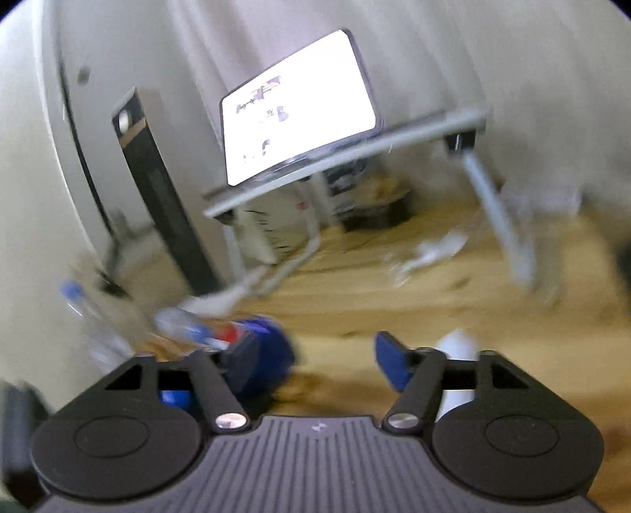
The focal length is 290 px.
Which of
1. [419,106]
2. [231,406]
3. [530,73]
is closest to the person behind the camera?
[231,406]

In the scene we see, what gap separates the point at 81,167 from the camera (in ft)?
1.814

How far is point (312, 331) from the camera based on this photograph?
40.7 centimetres

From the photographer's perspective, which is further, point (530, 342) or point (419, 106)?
point (419, 106)

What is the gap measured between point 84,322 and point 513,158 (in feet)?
2.733

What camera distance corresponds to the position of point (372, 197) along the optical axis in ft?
2.202

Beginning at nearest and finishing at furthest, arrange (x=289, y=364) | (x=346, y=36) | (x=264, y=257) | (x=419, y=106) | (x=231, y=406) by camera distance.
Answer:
1. (x=231, y=406)
2. (x=289, y=364)
3. (x=346, y=36)
4. (x=419, y=106)
5. (x=264, y=257)

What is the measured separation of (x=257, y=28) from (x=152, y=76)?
36.8cm

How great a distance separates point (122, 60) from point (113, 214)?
1.694 feet

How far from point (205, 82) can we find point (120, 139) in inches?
14.35

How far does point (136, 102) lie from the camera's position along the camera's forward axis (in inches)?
18.97

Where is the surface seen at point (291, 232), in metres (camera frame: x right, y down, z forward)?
(-0.073, -0.095, 0.816)

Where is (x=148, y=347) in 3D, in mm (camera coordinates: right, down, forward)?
(-400, 191, 594)

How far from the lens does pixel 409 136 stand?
24.4 cm

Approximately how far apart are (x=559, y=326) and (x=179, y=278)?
0.840 meters

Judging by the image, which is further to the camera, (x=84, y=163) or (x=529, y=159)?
(x=84, y=163)

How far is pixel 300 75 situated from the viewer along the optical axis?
339 millimetres

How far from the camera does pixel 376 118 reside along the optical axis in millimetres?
296

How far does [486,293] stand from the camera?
0.313 meters

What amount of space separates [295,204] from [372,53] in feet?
1.618

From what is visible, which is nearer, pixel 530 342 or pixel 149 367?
pixel 149 367

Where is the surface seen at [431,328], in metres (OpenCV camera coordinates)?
(0.129, 0.069, 0.308)

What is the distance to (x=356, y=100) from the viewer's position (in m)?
0.305
